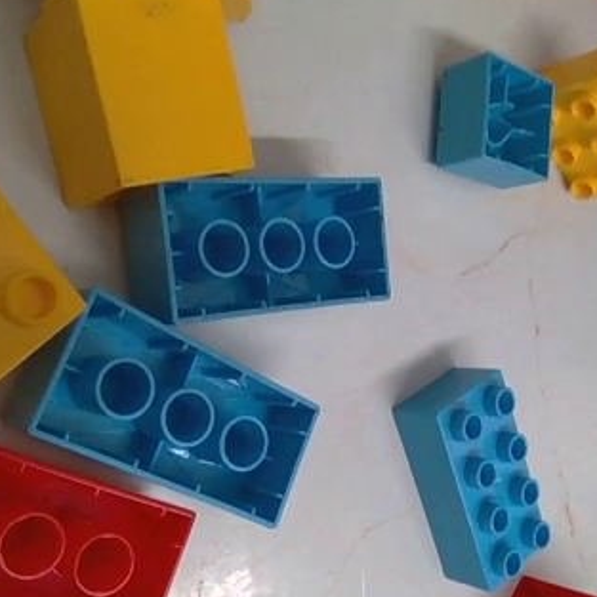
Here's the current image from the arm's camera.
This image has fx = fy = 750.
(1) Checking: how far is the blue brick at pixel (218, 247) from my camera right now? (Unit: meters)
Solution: 0.172 meters
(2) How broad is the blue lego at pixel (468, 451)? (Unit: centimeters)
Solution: 3.5 centimeters
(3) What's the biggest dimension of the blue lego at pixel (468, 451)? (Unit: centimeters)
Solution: 6.8 centimeters
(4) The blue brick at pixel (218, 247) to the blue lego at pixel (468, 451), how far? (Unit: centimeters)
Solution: 10.1 centimeters
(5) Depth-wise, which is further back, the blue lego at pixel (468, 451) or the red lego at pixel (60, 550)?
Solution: the blue lego
